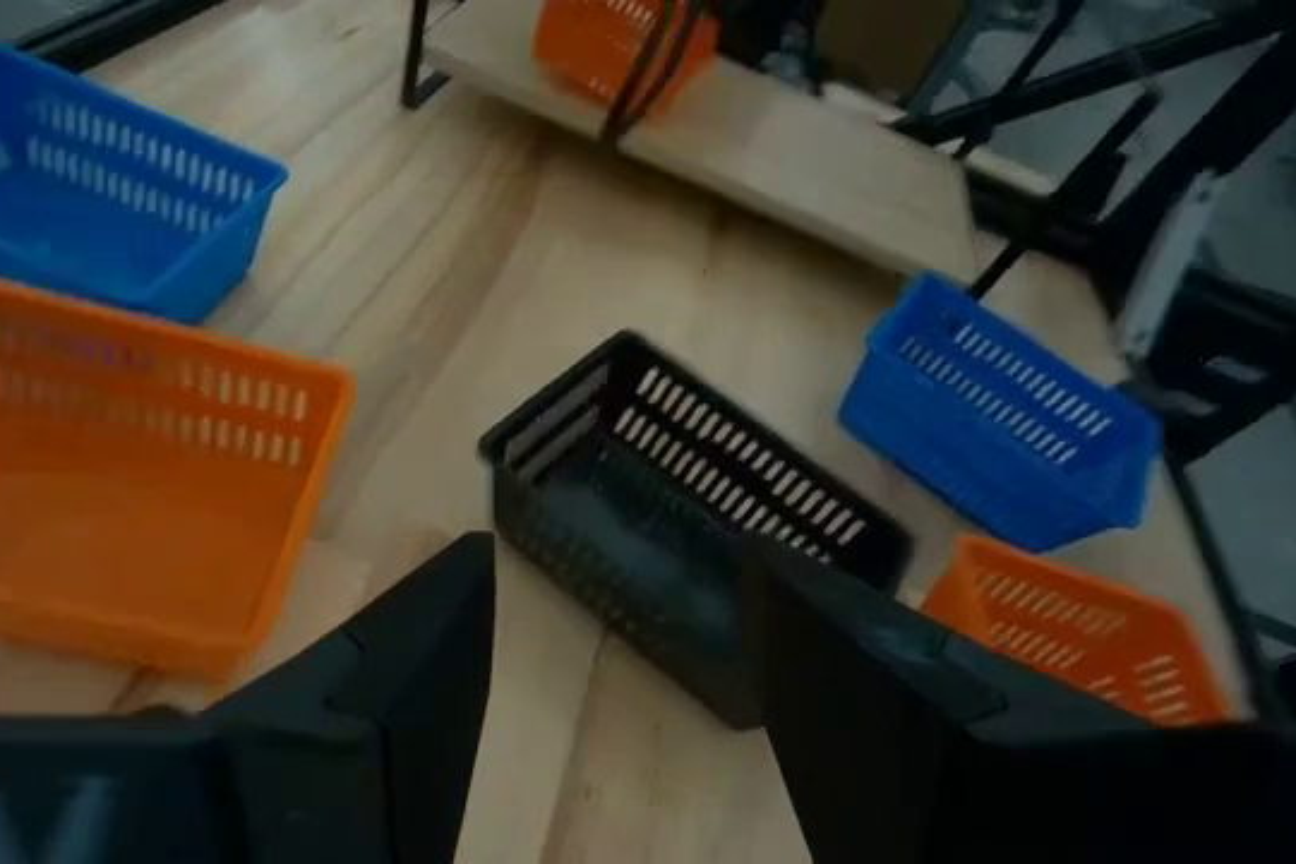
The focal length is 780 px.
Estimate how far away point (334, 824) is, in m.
0.05
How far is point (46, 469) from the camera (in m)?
0.29
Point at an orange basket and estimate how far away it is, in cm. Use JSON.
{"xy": [1074, 625], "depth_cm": 34.6}
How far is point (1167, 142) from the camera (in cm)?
62.1
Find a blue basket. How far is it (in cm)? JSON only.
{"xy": [925, 397], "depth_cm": 40.2}
